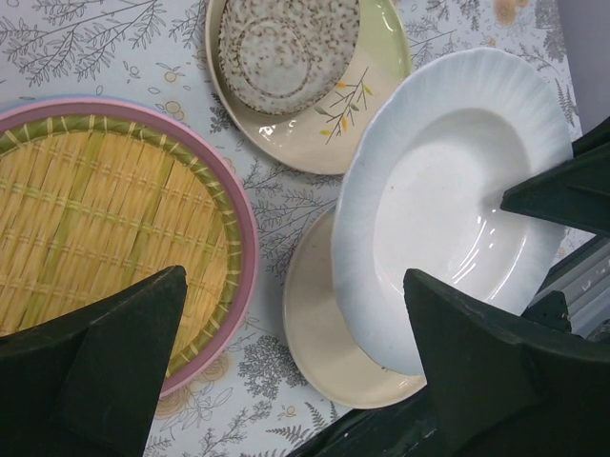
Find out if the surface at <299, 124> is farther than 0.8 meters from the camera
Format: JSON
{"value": false}

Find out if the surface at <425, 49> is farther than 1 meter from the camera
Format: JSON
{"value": false}

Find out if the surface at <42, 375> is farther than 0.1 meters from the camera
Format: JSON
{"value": false}

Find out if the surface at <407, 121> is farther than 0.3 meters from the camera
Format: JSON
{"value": false}

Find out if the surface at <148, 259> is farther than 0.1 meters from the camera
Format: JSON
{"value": true}

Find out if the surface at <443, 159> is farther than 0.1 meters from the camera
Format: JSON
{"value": true}

